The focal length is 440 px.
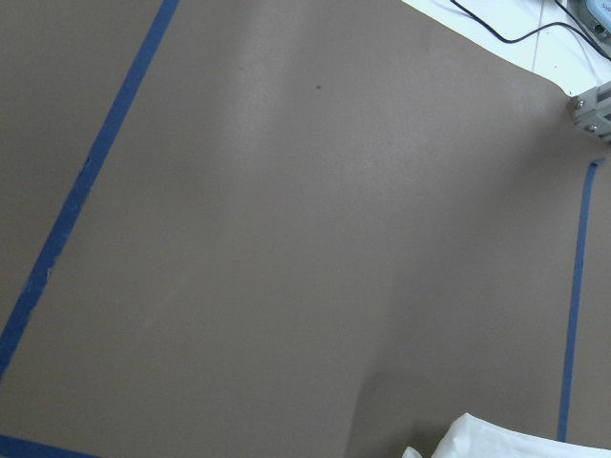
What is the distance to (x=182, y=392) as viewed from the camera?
26.7cm

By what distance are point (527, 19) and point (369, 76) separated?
38.1 centimetres

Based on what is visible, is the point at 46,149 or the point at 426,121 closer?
the point at 46,149

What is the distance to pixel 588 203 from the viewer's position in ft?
1.364

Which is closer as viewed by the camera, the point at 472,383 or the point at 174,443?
the point at 174,443

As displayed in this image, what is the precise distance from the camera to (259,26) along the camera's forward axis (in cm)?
33.3

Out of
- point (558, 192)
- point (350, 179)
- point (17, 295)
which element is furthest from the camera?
point (558, 192)

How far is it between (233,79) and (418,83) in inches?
6.23

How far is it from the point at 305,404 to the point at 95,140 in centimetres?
21.5

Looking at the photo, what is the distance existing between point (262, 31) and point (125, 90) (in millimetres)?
111

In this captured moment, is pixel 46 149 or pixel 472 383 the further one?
pixel 472 383

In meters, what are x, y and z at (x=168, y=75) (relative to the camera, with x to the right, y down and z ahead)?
(-0.093, -0.106, 0.302)

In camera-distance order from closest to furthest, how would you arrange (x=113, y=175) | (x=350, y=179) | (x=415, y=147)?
(x=113, y=175), (x=350, y=179), (x=415, y=147)

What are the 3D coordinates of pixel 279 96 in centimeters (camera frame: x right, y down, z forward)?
(-2.0, -9.9, 32.7)

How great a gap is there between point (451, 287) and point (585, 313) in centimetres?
14.2

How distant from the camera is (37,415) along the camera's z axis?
240 mm

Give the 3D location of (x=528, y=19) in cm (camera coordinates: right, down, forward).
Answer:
(30.1, -28.7, 59.8)

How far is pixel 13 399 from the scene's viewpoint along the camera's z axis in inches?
9.35

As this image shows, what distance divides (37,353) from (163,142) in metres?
0.146

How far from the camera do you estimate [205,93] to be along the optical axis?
309mm

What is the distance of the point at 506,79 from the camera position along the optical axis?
41.1cm

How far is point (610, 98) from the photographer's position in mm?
397

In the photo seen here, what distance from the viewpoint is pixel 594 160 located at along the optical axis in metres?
0.430
